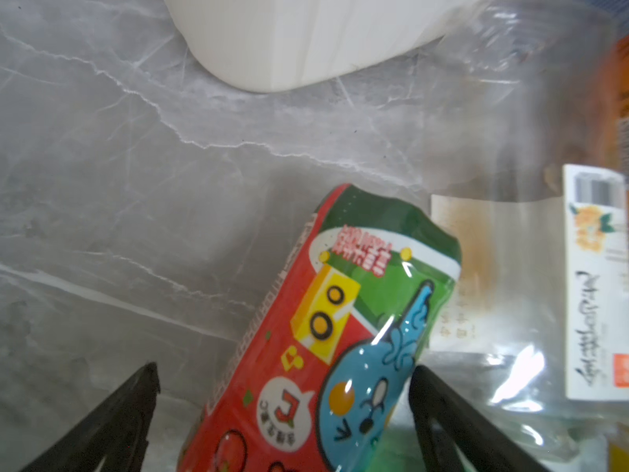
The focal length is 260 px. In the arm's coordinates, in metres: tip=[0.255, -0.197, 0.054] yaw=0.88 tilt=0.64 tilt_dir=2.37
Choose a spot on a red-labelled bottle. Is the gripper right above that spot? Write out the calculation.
Red-labelled bottle: pixel (334, 327)
Spot straight below the gripper: (279, 385)
Offset right in the image ≈ 0.015 m
Offset up in the image ≈ 0.021 m
Image right, in the arm's axes = (cos(yaw), sin(yaw)) = (cos(0.88), sin(0.88)) = (0.637, 0.771)
Image up, in the arm's axes = (-sin(yaw), cos(yaw)) = (-0.771, 0.637)
Move = offset right · image right + offset up · image up = 0.015 · (0.637, 0.771) + 0.021 · (-0.771, 0.637) = (-0.007, 0.025) m
Goal = tip + move = (0.255, -0.197) + (-0.007, 0.025) = (0.248, -0.172) m
Distance to move = √((-0.007)² + 0.025²) = 0.026 m
Lined up (within 0.02 m)? 0.026 ≥ 0.02, so no
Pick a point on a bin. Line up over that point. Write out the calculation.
Bin: pixel (294, 40)
Spot straight below the gripper: (279, 385)
Offset right in the image ≈ 0.006 m
Offset up in the image ≈ 0.126 m
Image right, in the arm's axes = (cos(yaw), sin(yaw)) = (cos(0.88), sin(0.88)) = (0.637, 0.771)
Image up, in the arm's axes = (-sin(yaw), cos(yaw)) = (-0.771, 0.637)
Move = offset right · image right + offset up · image up = 0.006 · (0.637, 0.771) + 0.126 · (-0.771, 0.637) = (-0.093, 0.085) m
Goal = tip + move = (0.255, -0.197) + (-0.093, 0.085) = (0.162, -0.112) m
Distance to move = √((-0.093)² + 0.085²) = 0.126 m
Lined up already (within 0.02 m)? 0.126 ≥ 0.02, so no
